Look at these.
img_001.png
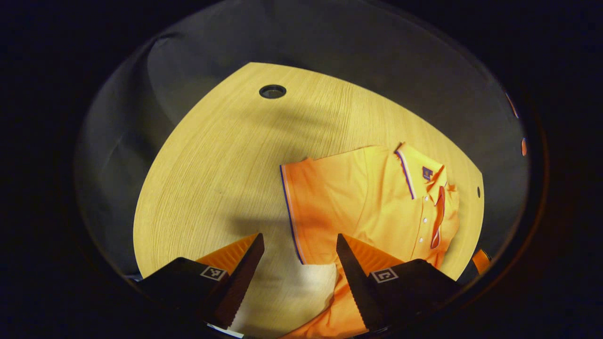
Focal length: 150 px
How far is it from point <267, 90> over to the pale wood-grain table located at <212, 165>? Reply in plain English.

20.5 cm or so.

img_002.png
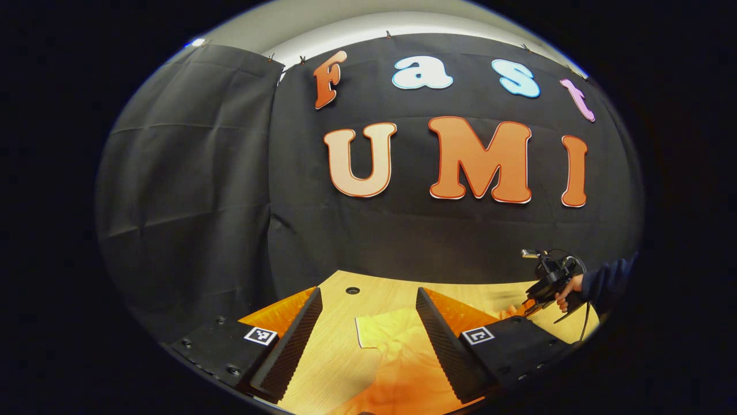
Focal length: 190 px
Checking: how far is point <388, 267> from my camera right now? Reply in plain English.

Roughly 74.7 cm.

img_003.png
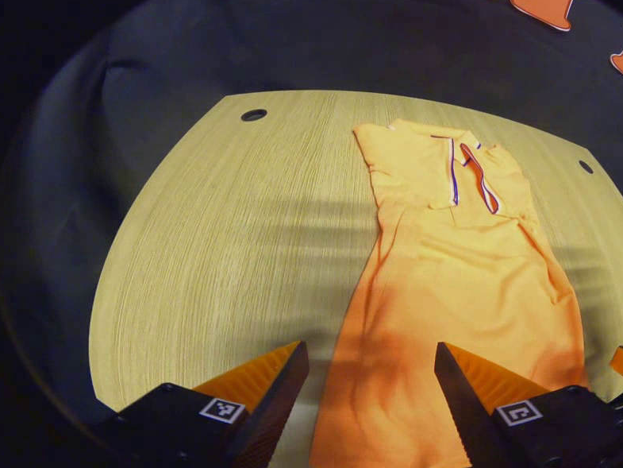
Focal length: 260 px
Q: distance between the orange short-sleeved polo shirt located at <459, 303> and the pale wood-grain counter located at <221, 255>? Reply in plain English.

It comes to 28.0 cm.

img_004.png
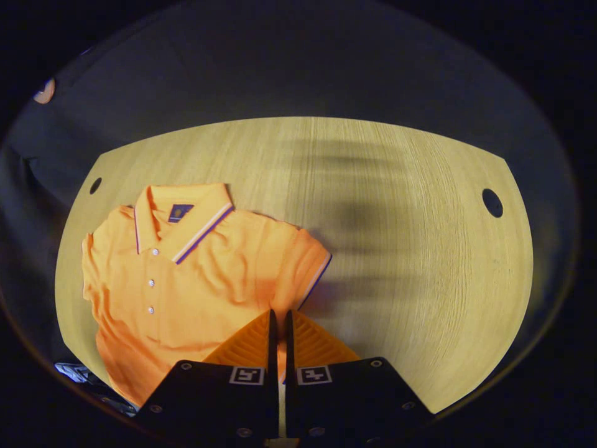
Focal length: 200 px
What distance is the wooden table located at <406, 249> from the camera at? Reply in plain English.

Approximately 19.0 cm.

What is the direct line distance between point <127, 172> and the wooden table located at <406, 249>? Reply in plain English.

Roughly 50.7 cm in a straight line.

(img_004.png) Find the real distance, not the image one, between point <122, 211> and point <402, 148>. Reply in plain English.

~45.3 cm

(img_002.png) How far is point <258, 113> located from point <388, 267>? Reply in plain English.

That's roughly 106.1 cm.

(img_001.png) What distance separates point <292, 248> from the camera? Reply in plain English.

Maybe 17.3 cm.

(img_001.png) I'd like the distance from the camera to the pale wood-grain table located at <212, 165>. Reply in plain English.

Its depth is about 19.7 cm.

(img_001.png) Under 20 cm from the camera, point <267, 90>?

no

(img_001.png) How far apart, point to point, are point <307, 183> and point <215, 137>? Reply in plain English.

Looks like 17.2 cm.

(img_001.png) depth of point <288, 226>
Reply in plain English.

Point <288, 226> sits about 18.4 cm away.

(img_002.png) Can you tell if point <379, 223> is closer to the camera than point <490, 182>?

no

